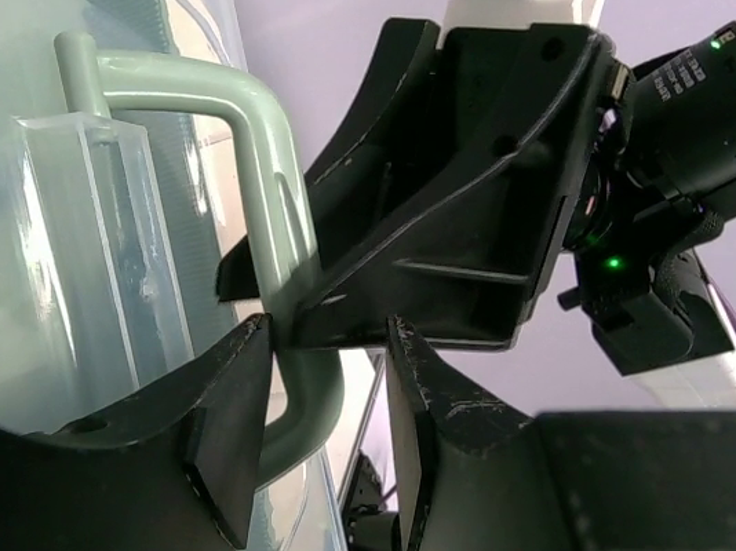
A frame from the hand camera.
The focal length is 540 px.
I'd like the distance from the camera to the mint handle at (262,138).
About 14.2 centimetres from the camera.
Is the point at (614,159) in excess of 10 centimetres from the lens?
yes
Estimate depth: the point at (276,43).
Maybe 62.7 centimetres.
Work out whether the point at (604,234) or the point at (578,92) is the more distant one.
The farther one is the point at (604,234).
Find the depth of the point at (443,210).
It's about 15.1 centimetres away.
Find the distance between the point at (346,503) and the camera.
Its depth is about 65.9 centimetres.
In three-dimensional space, how far apart are the point at (711,378) and the mint handle at (262,138)?
My estimate is 28.3 centimetres.
Depth reading at the point at (711,378)?
Close to 30.1 centimetres.
